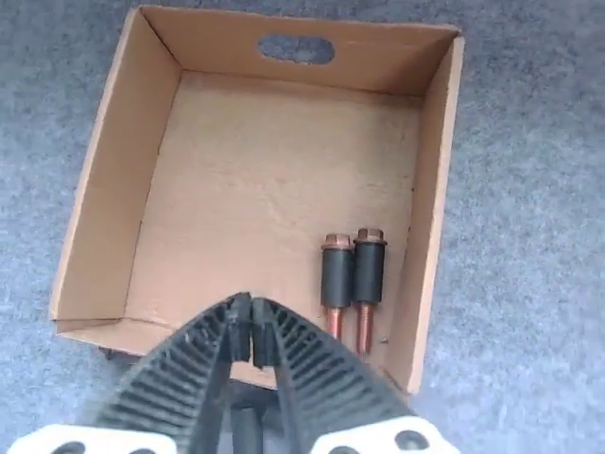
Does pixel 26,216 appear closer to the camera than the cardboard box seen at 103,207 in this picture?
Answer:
no
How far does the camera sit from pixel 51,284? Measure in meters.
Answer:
From the lens, pixel 51,284 is about 0.303 m away.
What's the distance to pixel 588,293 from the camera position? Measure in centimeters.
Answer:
Looking through the camera, pixel 588,293 is about 25.1 cm away.
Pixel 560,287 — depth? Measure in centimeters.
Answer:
Pixel 560,287 lies at roughly 25.4 cm from the camera.
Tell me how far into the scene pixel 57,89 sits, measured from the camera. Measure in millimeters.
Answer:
Pixel 57,89 has a depth from the camera of 330 mm.
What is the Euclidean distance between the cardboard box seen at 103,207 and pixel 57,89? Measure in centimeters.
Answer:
The estimated distance from pixel 57,89 to the cardboard box seen at 103,207 is 14.1 cm.
